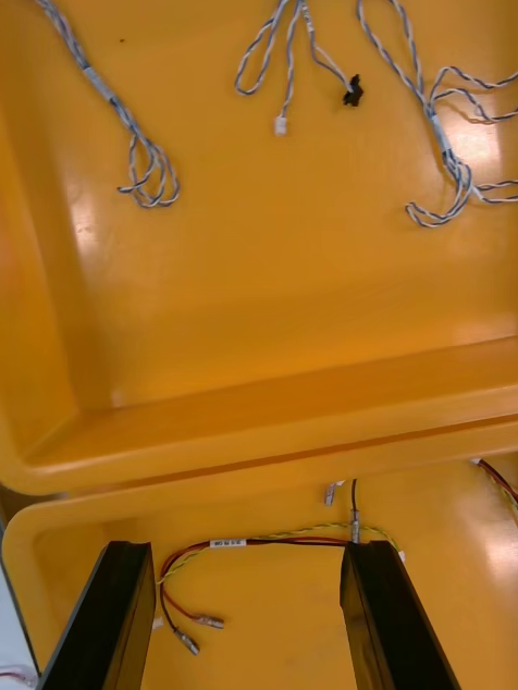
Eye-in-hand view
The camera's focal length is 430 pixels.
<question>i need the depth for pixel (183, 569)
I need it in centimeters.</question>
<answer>28.0 cm</answer>
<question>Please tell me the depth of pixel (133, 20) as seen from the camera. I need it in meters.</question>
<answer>0.225 m</answer>
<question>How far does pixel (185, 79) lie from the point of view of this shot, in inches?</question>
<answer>9.1 in</answer>
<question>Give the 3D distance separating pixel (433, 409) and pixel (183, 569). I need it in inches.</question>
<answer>7.7 in</answer>
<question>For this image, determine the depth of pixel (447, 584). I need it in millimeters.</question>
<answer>283 mm</answer>
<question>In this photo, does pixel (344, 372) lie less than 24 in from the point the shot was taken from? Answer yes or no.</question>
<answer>yes</answer>
